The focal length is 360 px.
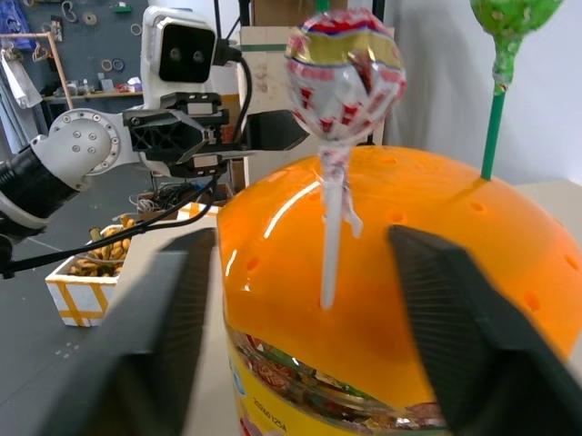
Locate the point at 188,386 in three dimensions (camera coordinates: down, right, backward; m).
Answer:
(0.035, -0.020, -0.074)

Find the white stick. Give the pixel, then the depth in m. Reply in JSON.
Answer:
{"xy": [329, 228], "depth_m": 0.097}

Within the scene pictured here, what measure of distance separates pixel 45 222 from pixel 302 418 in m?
0.305

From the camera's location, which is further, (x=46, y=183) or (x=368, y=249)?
(x=46, y=183)

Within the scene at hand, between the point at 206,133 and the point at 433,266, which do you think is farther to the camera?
the point at 206,133

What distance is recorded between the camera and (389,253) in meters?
0.106

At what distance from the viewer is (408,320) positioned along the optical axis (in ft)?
0.287

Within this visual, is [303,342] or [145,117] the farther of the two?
[145,117]

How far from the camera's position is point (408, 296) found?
0.088m

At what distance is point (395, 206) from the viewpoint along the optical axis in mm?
121

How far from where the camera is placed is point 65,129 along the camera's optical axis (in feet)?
0.967

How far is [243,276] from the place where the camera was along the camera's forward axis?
4.73 inches

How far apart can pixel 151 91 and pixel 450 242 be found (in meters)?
0.227

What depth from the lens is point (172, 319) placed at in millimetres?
65

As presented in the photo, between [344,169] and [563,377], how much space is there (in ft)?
0.201

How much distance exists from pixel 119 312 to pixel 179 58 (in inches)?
8.56

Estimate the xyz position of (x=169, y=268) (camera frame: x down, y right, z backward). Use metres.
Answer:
(0.011, -0.024, -0.075)

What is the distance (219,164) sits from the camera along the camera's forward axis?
258mm
